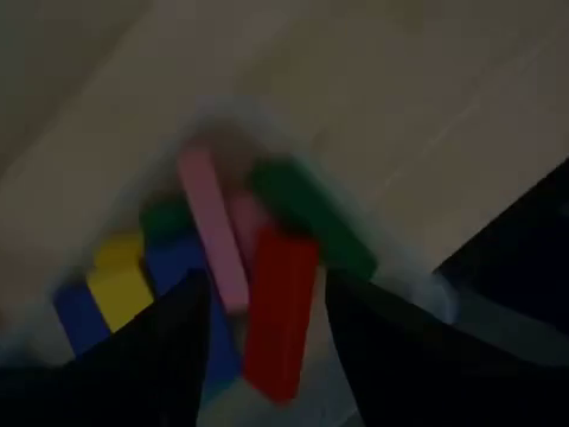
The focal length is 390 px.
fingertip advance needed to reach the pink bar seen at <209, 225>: 4.8 cm.
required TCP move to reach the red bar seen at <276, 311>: Right by 0.7 cm, then down by 3.6 cm, then forward by 4.0 cm.
